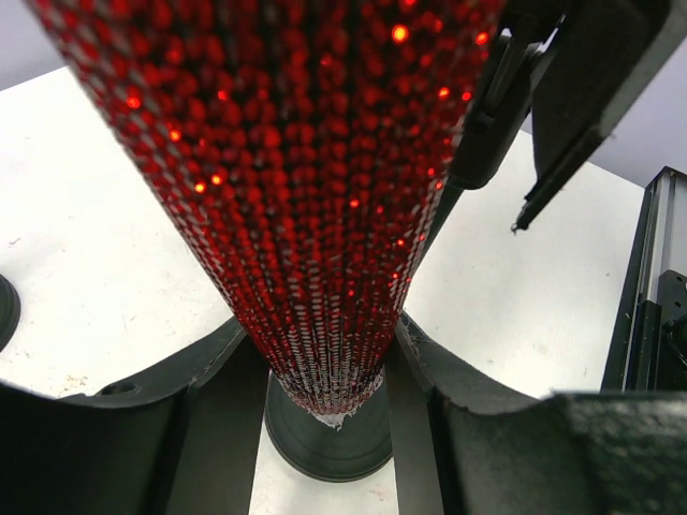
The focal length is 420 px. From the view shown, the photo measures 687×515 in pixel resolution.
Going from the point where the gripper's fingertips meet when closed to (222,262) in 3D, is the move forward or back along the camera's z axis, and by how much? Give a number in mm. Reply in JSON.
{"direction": "back", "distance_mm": 81}

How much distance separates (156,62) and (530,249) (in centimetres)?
47.1

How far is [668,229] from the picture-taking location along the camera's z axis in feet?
1.710

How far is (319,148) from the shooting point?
0.051 meters

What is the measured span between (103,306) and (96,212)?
0.348 feet

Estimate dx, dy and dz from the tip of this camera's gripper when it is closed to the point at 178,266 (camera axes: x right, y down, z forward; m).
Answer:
(-0.140, -0.013, 0.226)

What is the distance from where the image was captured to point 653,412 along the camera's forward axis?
34mm

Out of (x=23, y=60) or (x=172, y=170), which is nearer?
(x=172, y=170)

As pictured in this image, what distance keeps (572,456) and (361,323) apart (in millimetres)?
57

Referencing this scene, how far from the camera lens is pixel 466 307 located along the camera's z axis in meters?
0.397

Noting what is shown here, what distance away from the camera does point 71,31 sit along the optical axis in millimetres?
39

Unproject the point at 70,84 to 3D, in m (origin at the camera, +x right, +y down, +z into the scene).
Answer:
(-0.328, -0.216, 0.505)

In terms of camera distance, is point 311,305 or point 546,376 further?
point 546,376

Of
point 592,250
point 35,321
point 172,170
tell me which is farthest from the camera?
point 592,250

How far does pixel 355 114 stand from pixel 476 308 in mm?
377

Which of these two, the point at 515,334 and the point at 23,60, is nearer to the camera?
the point at 515,334

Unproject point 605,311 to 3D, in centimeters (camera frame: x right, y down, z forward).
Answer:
(26.7, 5.0, 42.1)

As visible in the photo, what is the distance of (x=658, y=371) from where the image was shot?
38.0 cm

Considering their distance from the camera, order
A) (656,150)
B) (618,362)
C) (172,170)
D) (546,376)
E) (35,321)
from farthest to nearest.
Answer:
(656,150) > (618,362) > (546,376) > (35,321) > (172,170)

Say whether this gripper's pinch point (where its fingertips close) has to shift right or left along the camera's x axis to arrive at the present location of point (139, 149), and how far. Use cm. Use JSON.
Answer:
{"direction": "left", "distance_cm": 2.0}

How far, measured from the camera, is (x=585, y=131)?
0.098 meters

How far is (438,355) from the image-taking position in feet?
0.330

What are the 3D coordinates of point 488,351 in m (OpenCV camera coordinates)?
(0.131, 0.079, 0.373)

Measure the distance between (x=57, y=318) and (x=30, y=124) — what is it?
255 mm

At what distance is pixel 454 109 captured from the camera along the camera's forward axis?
0.051 m

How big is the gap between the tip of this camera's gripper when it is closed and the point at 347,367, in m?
0.063

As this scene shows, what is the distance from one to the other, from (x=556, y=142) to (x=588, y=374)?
0.344 meters
